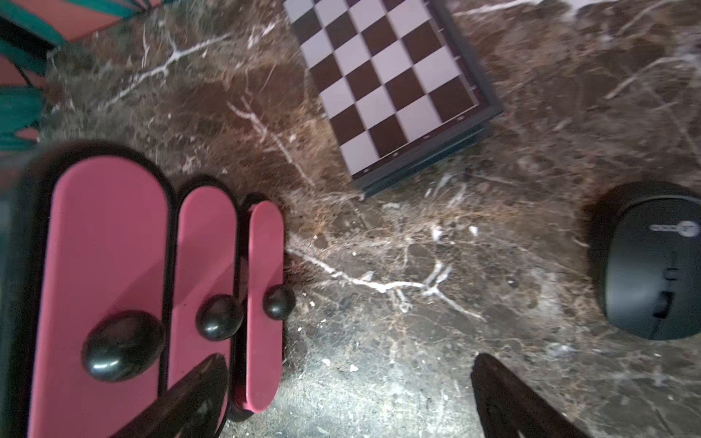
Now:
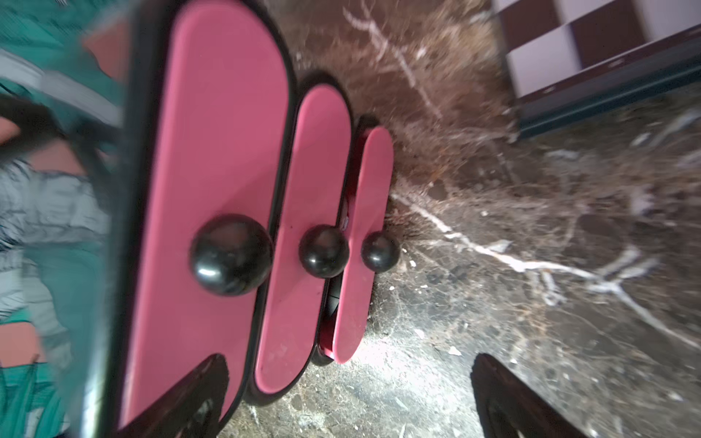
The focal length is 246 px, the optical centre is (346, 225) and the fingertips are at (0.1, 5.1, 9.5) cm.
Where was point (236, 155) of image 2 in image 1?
[122, 263]
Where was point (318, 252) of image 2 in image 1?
[212, 320]
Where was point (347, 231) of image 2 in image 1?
[245, 292]
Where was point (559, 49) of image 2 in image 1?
[366, 144]
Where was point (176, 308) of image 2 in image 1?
[74, 403]
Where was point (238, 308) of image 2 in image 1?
[138, 388]
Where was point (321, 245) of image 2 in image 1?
[214, 313]
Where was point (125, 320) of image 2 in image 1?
[14, 431]
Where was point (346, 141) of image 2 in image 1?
[232, 221]
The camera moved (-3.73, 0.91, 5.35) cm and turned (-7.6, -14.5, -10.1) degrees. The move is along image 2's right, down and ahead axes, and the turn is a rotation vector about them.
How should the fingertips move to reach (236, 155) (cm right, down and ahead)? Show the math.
Same point in image 1: (122, 263)
Lens distortion: small, but non-square pixels can throw off triangulation
Depth by eye ≈ 10.3 cm
Right of the camera ≈ -4.6 cm
Down from the camera ≈ -2.7 cm
From the fingertips = (right, down, depth) - fingertips = (-4.6, -2.7, 10.3) - (0.1, 5.1, 9.5) = (-4.7, -7.8, 0.8) cm
Between the fingers? no
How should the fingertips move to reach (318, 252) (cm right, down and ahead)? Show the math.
Same point in image 1: (212, 320)
Lens distortion: small
Corrected for the turn = (212, 320) rotated by (7.6, 14.5, 10.1) degrees = (277, 260)
Parallax in x = 277 - 318 = -41 px
Pixels from centre = 277 - 346 = -69 px
Depth = (focal length · move right - pixels from centre · move ahead) / parallax = (246 · (-3.73) - (-69) · 5.35) / (-41) = (-917.58 - (-369.15)) / (-41) = -548.43 / (-41) = 13.4 cm
Right of the camera = (x - centre x) · depth / focal length = (318 - 346) · 13.4 / 246 = -1.5 cm
Down from the camera = (y - centre y) · depth / focal length = (252 - 225) · 13.4 / 246 = 1.5 cm
From the fingertips = (right, down, depth) - fingertips = (-1.5, 1.5, 13.4) - (0.1, 5.1, 9.5) = (-1.6, -3.6, 3.9) cm
Between the fingers? no
